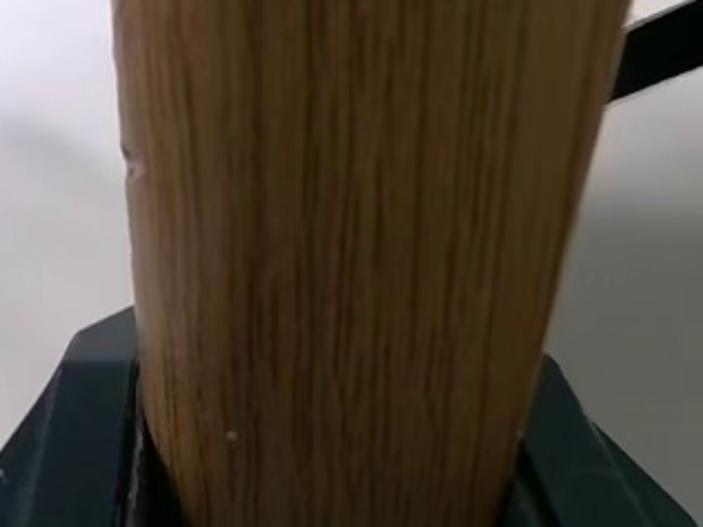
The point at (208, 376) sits two inches from the camera.
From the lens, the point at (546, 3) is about two inches away.
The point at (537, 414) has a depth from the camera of three inches.
